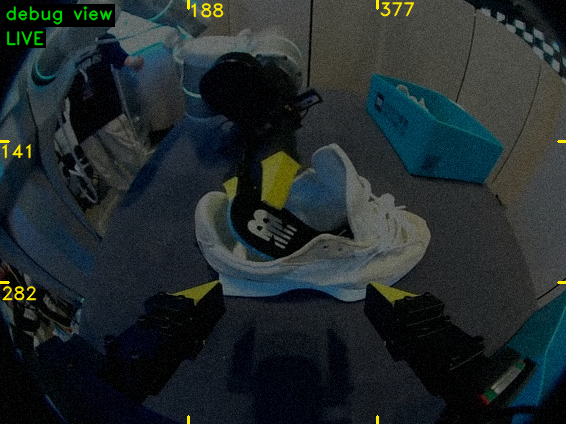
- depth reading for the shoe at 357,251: 0.16 meters.
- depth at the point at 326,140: 0.44 meters.
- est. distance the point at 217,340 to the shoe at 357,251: 0.19 meters.
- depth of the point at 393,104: 0.39 meters.
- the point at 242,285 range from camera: 0.21 meters.
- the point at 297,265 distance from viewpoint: 0.16 meters.
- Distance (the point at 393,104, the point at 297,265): 0.47 meters.
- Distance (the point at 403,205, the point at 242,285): 0.30 meters.
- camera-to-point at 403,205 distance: 0.31 meters.
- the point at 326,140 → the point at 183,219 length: 0.35 meters.
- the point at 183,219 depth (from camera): 0.30 meters.
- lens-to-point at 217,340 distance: 0.19 meters.
